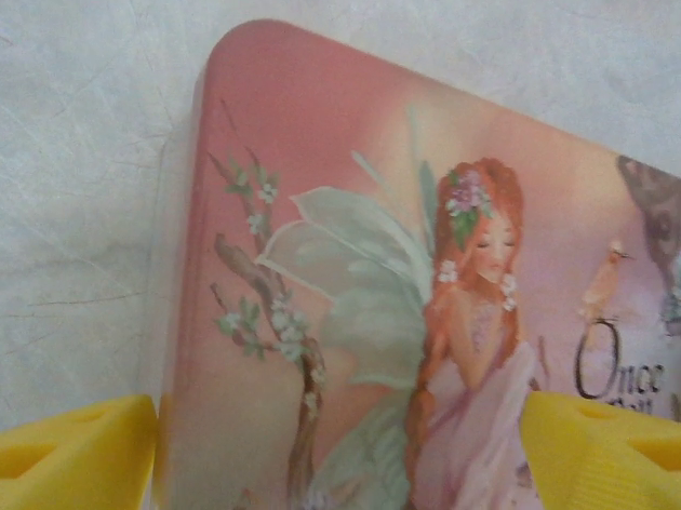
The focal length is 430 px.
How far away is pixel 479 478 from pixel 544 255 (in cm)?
6.4

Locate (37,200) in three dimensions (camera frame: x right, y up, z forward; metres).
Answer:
(-0.096, 0.017, 0.132)

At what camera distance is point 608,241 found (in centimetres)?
13.9

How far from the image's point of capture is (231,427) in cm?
7.7

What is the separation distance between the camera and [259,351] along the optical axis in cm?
7.9

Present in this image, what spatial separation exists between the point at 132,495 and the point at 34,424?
0.93 inches

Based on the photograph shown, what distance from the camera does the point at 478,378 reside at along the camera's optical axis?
111mm

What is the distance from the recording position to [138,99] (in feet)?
0.475

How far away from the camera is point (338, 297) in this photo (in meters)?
0.087

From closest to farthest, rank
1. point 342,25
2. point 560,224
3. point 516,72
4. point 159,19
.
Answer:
point 560,224 < point 159,19 < point 342,25 < point 516,72

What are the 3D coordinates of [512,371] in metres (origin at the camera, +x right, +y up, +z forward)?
(0.048, -0.032, 0.118)

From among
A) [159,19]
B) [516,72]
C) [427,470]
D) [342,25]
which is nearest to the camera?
[427,470]

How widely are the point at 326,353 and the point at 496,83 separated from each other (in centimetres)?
20.4

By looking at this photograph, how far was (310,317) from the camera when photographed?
0.276ft

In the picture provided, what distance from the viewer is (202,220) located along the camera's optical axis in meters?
0.074

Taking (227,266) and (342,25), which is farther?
(342,25)

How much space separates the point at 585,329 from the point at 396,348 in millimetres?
77

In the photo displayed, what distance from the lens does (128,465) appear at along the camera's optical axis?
0.081m

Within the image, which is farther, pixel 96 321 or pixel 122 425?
pixel 96 321

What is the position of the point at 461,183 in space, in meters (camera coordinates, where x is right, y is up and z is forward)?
(0.029, 0.018, 0.104)

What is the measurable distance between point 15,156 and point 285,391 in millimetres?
116

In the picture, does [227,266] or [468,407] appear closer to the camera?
[227,266]
